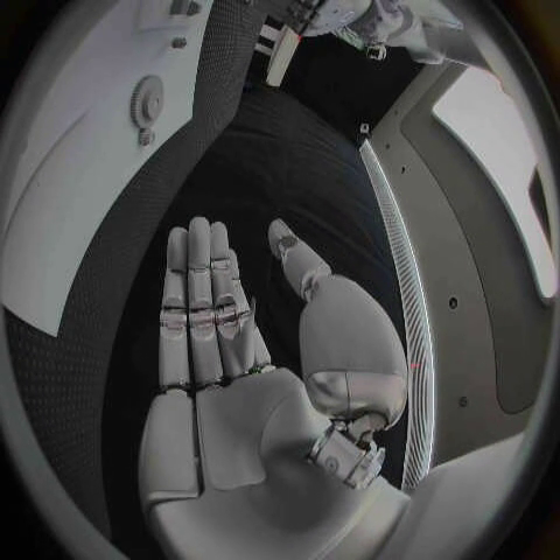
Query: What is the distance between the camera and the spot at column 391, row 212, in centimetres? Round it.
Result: 165 centimetres
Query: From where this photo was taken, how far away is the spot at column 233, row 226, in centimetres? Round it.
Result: 80 centimetres
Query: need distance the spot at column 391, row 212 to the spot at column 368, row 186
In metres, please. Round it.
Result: 0.50 metres
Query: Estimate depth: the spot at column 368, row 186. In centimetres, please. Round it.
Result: 191 centimetres
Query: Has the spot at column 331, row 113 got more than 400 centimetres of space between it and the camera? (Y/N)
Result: N
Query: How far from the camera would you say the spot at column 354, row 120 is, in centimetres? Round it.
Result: 207 centimetres
